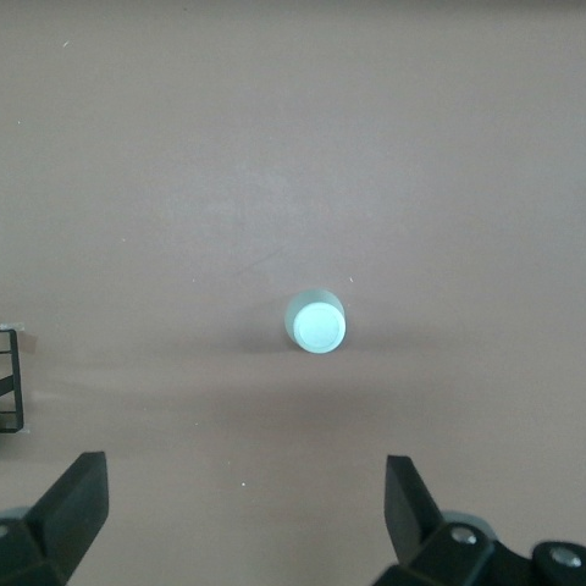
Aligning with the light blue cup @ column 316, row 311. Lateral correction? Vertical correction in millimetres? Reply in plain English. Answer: 51 millimeters to the right and 1 millimeter up to line up with the light blue cup @ column 316, row 311.
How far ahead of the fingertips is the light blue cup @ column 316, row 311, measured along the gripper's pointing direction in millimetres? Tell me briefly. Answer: Looks like 346 millimeters.
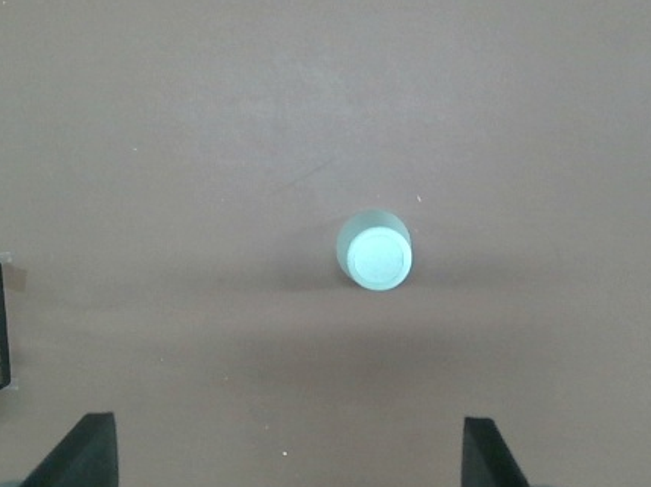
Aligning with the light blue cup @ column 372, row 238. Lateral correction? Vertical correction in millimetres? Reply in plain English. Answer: 46 millimeters to the right and 2 millimeters up to line up with the light blue cup @ column 372, row 238.
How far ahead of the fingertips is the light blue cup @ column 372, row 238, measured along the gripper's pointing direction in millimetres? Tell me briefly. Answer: Looks like 344 millimeters.
